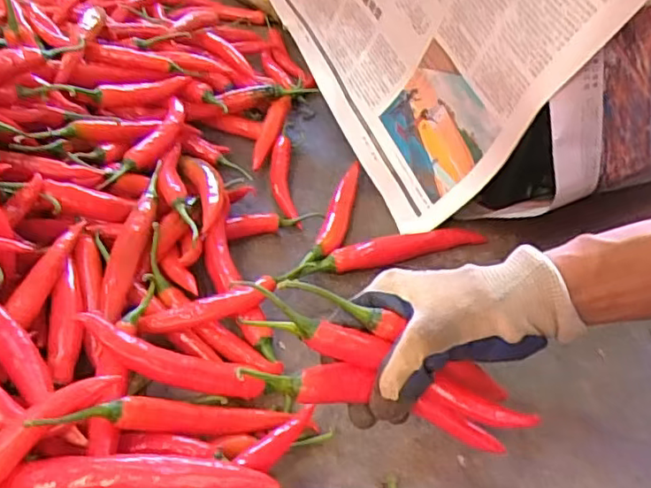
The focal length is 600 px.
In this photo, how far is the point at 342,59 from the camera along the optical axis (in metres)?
0.61

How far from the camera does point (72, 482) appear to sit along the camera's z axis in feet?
0.99

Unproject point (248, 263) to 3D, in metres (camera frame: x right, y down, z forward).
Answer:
(-0.065, 0.017, 0.505)

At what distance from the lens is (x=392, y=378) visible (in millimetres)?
320

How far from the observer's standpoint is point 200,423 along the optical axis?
0.37 metres

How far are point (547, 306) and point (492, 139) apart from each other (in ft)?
0.65

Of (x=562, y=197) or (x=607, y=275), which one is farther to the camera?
(x=562, y=197)

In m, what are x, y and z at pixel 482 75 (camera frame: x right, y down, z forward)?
(0.122, -0.131, 0.471)

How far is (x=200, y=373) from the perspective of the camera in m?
0.38

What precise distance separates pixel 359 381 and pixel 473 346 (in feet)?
0.22

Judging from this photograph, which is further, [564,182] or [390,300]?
[564,182]

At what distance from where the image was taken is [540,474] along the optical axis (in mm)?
386

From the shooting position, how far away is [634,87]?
0.45 m

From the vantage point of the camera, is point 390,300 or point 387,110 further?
point 387,110

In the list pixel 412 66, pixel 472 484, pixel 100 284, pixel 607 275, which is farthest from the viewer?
pixel 412 66

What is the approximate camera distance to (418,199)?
1.745 ft

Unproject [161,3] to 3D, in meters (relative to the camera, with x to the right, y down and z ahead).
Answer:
(-0.217, -0.317, 0.798)

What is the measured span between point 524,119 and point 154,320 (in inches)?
11.81

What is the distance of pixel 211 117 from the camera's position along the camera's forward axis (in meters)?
0.62

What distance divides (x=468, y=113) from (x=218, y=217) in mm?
219

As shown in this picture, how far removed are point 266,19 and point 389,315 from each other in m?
0.61

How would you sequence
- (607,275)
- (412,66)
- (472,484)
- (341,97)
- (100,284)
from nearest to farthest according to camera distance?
(607,275) < (472,484) < (100,284) < (412,66) < (341,97)

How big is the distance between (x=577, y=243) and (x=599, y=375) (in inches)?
6.45
